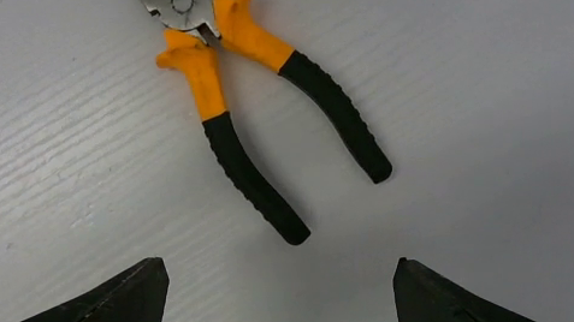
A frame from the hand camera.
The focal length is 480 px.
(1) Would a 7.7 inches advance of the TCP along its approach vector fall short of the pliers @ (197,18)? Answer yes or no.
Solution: no
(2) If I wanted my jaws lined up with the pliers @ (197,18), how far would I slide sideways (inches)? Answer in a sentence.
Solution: That's 1.2 inches to the left.
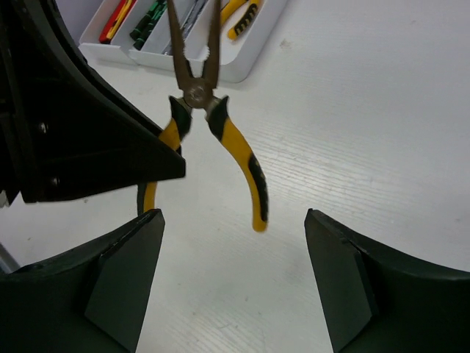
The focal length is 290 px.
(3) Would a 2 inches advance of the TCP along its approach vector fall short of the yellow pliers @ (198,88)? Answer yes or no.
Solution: yes
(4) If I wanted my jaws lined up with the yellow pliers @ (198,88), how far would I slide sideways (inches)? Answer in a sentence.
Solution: That's 0.8 inches to the left.
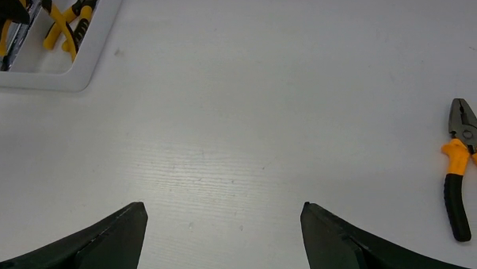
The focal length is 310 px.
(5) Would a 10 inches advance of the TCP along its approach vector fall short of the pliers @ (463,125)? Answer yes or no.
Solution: no
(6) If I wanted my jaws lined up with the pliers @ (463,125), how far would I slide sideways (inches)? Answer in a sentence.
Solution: That's 9.1 inches to the right.
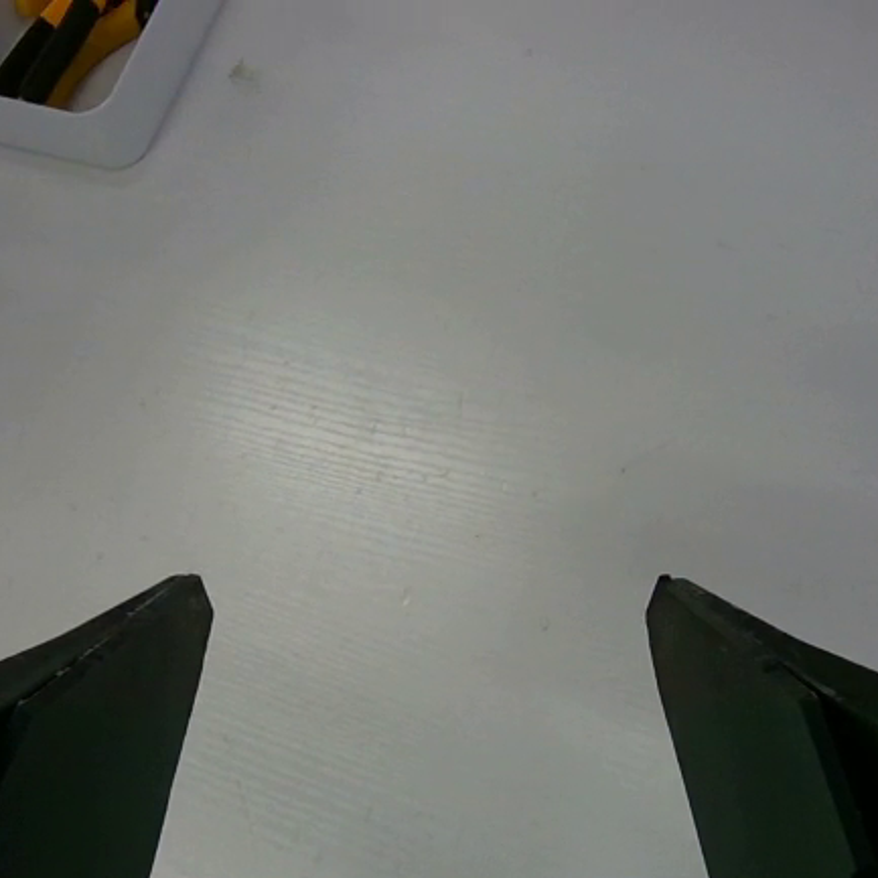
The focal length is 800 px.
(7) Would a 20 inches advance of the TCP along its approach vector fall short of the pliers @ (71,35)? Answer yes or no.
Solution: no
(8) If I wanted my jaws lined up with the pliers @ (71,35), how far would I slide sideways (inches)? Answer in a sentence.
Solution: That's 6.8 inches to the left.
